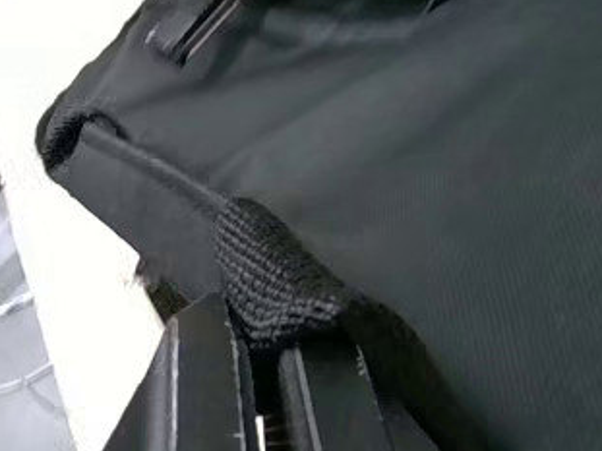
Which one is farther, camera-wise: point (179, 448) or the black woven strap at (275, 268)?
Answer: the black woven strap at (275, 268)
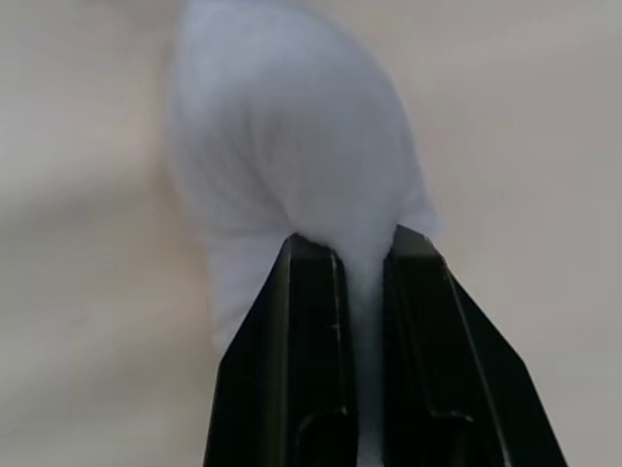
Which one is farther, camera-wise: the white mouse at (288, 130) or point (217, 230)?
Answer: point (217, 230)
